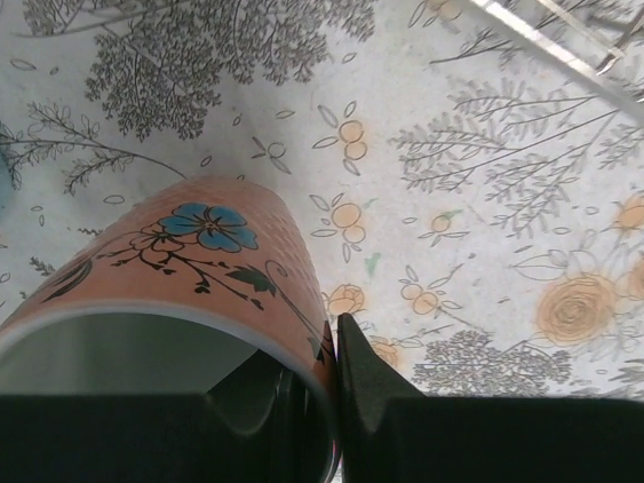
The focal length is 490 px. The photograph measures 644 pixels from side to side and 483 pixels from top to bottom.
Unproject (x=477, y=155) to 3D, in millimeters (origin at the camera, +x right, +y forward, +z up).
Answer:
(66, 209, 37)

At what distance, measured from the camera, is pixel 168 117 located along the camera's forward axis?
0.20 meters

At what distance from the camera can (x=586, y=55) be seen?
0.635 feet

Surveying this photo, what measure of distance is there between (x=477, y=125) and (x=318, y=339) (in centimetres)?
13.4

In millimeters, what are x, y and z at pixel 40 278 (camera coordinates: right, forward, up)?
(-129, 225, -17)

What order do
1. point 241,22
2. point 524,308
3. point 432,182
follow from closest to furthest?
1. point 241,22
2. point 432,182
3. point 524,308

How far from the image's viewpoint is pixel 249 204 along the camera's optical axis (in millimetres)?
156

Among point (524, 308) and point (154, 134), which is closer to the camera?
point (154, 134)

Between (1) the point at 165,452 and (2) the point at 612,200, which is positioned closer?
(1) the point at 165,452

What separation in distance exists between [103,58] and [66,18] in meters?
0.02

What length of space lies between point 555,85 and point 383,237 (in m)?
0.09

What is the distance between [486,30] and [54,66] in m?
0.17

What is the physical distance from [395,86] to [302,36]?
41 millimetres

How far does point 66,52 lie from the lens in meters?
0.19

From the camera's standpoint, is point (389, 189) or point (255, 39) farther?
point (389, 189)

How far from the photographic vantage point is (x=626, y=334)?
0.25 meters

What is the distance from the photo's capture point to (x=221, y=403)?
7.8 centimetres

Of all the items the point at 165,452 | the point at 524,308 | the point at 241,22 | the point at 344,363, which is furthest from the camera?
the point at 524,308

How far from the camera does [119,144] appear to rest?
20.2cm

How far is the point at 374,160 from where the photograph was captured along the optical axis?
20.8 cm

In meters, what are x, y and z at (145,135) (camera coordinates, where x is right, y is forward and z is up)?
(-0.071, 0.201, 0.043)

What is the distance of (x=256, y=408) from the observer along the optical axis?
0.07m

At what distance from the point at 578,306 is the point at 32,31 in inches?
10.49
